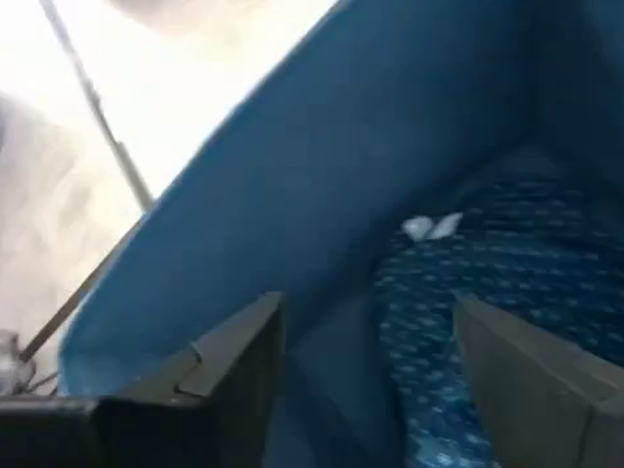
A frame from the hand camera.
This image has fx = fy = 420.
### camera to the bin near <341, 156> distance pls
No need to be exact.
301 mm.

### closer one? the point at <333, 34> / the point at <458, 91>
The point at <333, 34>.

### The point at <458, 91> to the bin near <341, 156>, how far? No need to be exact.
94 mm.

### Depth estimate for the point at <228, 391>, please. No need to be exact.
66 mm.

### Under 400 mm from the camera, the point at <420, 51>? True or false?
True.

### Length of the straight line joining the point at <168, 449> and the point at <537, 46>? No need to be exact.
312 mm.

